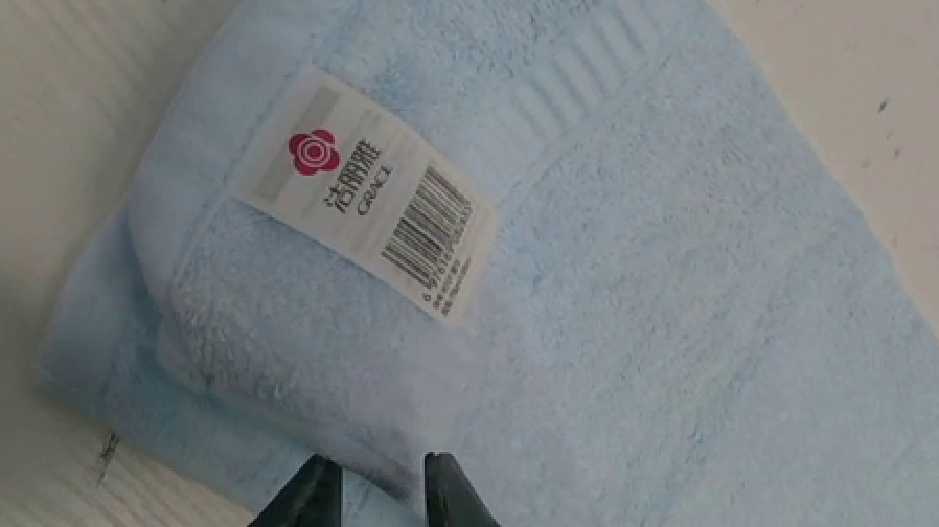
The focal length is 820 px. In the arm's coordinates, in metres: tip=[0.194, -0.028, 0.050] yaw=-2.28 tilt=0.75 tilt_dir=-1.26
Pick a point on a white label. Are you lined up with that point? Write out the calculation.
White label: at (339, 170)
Going straight down, the gripper lands at: (327, 418)
Error right in the image ≈ 0.004 m
Error up in the image ≈ 0.052 m
Image right, in the arm's axes = (cos(yaw), sin(yaw)) = (cos(-2.28), sin(-2.28)) = (-0.651, -0.759)
Image up, in the arm's axes = (-sin(yaw), cos(yaw)) = (0.759, -0.651)
Move = error right × image right + error up × image up = 0.004 × (-0.651, -0.759) + 0.052 × (0.759, -0.651) = (0.037, -0.037) m
Target = tip + move = (0.194, -0.028) + (0.037, -0.037) = (0.231, -0.065) m
Length of the move = √(0.037² + (-0.037)²) = 0.052 m
Lined up (within 0.02 m)? 0.052 ≥ 0.02, so no
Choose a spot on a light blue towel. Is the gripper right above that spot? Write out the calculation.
Light blue towel: at (693, 387)
Going straight down, the gripper lands at: (327, 418)
Error right in the image ≈ 0.118 m
Error up in the image ≈ -0.012 m (measured parallel to the ground, though from here the point appears above the landing spot)
Image right, in the arm's axes = (cos(yaw), sin(yaw)) = (cos(-2.28), sin(-2.28)) = (-0.651, -0.759)
Image up, in the arm's axes = (-sin(yaw), cos(yaw)) = (0.759, -0.651)
Move = error right × image right + error up × image up = 0.118 × (-0.651, -0.759) + (-0.012) × (0.759, -0.651) = (-0.086, -0.082) m
Target = tip + move = (0.194, -0.028) + (-0.086, -0.082) = (0.108, -0.110) m
Length of the move = √((-0.086)² + (-0.082)²) = 0.119 m
Lined up (within 0.02 m)? 0.119 ≥ 0.02, so no
